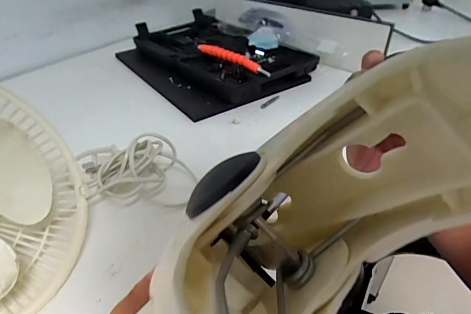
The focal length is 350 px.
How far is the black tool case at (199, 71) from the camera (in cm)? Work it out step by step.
Edges: (137, 23), (298, 86)
True size ≈ 35.2 cm
Size in the image = √((298 - 137)² + (86 - 23)²) = 173 px
Depth = focal length × true size / size in the image = 350 × 35.2 / 173 = 71.2 cm
